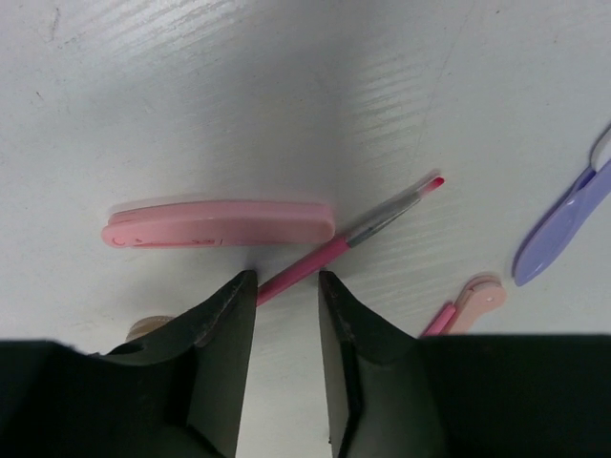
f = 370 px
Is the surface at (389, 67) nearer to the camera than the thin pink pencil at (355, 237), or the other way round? The surface at (389, 67)
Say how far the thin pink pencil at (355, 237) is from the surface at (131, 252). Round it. Approximately 8 cm
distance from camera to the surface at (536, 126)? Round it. Approximately 11 cm
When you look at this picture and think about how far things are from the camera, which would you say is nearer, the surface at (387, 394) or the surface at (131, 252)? The surface at (387, 394)
